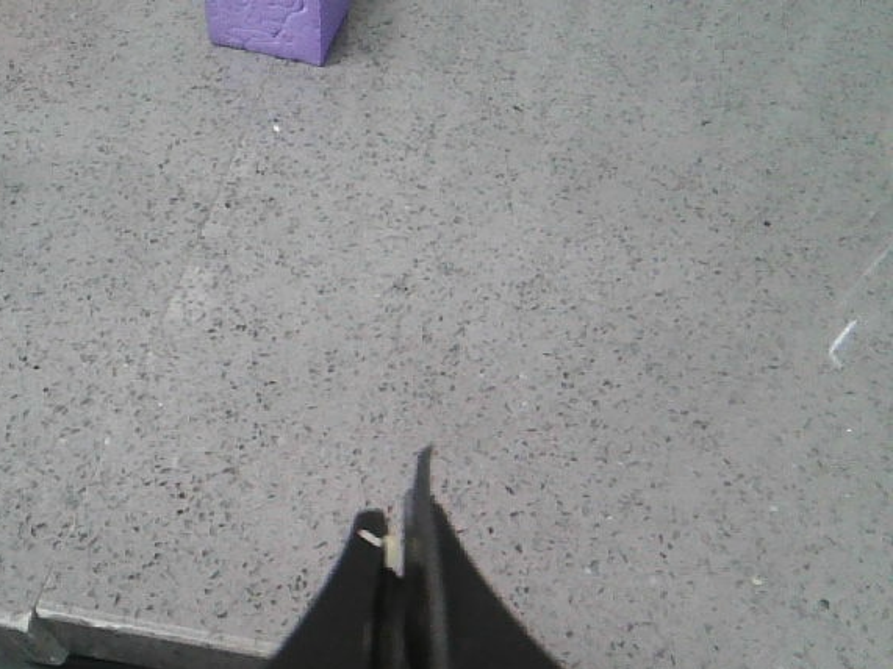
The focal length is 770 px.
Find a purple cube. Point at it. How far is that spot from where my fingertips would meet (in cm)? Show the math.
Where the fingertips would meet: pixel (407, 568), depth ≈ 11.7 cm
Purple cube: pixel (296, 30), depth ≈ 37.8 cm
Forward = object depth − fingertip depth = 37.8 − 11.7 = 26.1 cm
Right of the fingertips ≈ -4.7 cm
Down from the fingertips ≈ -19.1 cm
Distance = √(forward² + right² + down²) = √(26.1² + (-4.7)² + (-19.1)²) = 32.7 cm
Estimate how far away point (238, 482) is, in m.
0.250
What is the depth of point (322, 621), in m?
0.083
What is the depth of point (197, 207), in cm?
32.4
